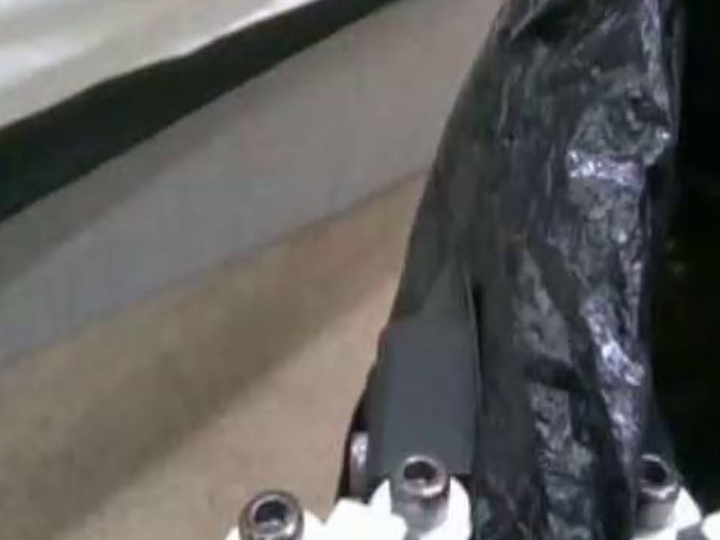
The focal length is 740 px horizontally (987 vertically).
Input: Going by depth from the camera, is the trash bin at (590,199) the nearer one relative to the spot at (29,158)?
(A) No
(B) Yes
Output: (B) Yes
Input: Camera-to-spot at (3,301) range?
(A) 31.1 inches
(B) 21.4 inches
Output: (B) 21.4 inches
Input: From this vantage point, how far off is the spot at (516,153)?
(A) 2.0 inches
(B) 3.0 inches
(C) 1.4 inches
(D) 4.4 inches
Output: (D) 4.4 inches
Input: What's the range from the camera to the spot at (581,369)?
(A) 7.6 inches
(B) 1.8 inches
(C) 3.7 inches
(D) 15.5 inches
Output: (C) 3.7 inches
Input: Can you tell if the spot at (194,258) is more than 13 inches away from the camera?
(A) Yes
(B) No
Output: (A) Yes
